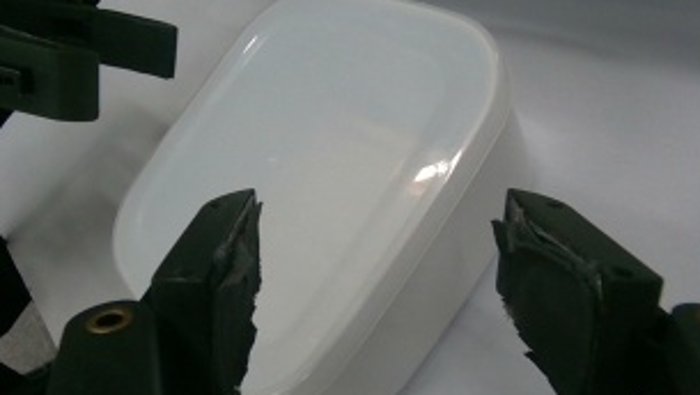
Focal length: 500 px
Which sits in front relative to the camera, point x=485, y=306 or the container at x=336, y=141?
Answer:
The container at x=336, y=141
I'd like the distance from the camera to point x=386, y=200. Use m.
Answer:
0.128 m
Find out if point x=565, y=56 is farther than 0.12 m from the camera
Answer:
Yes
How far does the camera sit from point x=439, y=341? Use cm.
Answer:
17.2 cm
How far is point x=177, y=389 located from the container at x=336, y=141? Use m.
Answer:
0.092 m
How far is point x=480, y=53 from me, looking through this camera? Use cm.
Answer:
13.0 cm
